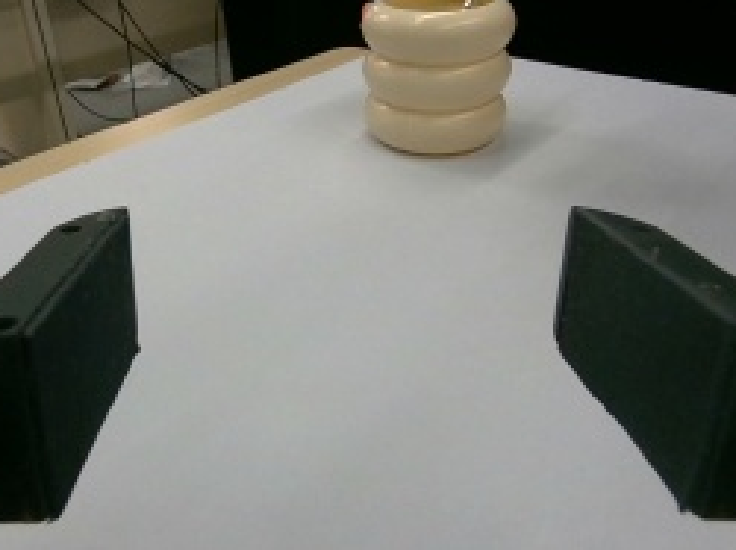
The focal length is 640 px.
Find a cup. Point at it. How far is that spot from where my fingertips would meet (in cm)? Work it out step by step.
Where the fingertips would meet: at (351, 245), depth ~ 11.4 cm
Cup: at (437, 63), depth ~ 41.0 cm
Forward = object depth - fingertip depth = 41.0 - 11.4 = 29.6 cm
Right of the fingertips ~ 8.0 cm
Down from the fingertips ~ -9.7 cm
Distance = sqrt(forward**2 + right**2 + down**2) = sqrt(29.6**2 + 8.0**2 + (-9.7)**2) = 32.2 cm
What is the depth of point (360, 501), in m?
0.219
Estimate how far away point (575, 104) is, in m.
0.518
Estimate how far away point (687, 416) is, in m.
0.076
